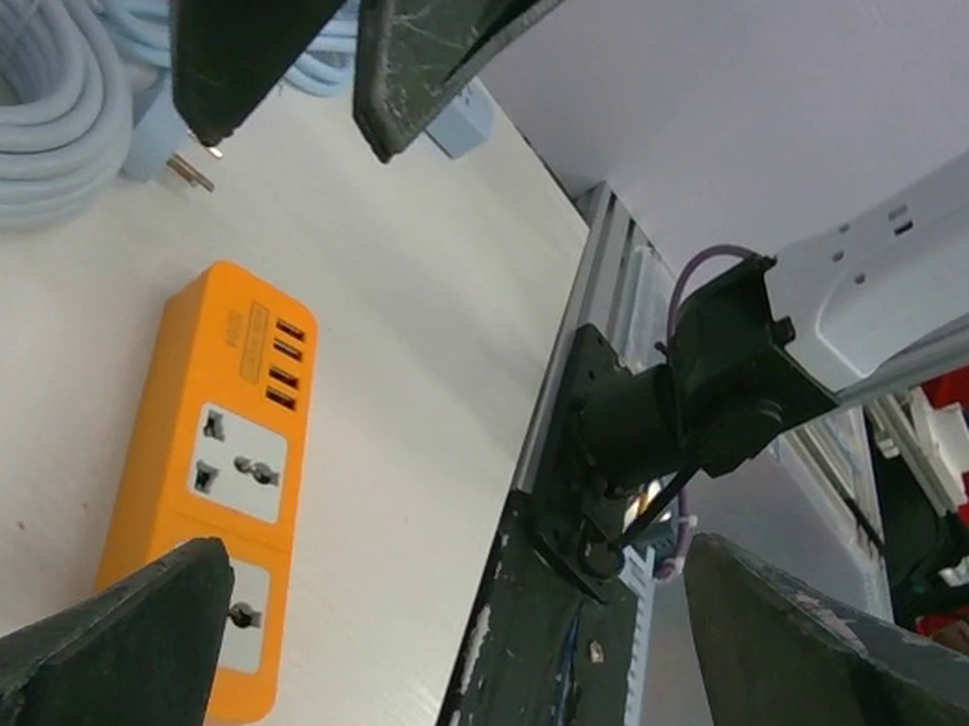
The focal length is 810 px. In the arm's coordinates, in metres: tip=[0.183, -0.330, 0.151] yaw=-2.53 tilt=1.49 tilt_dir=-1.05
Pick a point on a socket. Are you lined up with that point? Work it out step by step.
Socket: at (209, 483)
Spot straight below the gripper: (111, 701)
Offset right in the image ≈ 0.004 m
Offset up in the image ≈ 0.063 m
Image right, in the arm's axes = (cos(yaw), sin(yaw)) = (cos(-2.53), sin(-2.53)) = (-0.819, -0.574)
Image up, in the arm's axes = (-sin(yaw), cos(yaw)) = (0.574, -0.819)
Move = offset right × image right + offset up × image up = 0.004 × (-0.819, -0.574) + 0.063 × (0.574, -0.819) = (0.033, -0.054) m
New position = tip + move = (0.183, -0.330) + (0.033, -0.054) = (0.216, -0.384) m
Length of the move = √(0.033² + (-0.054)²) = 0.063 m
Lined up (within 0.02 m)? 0.063 ≥ 0.02, so no
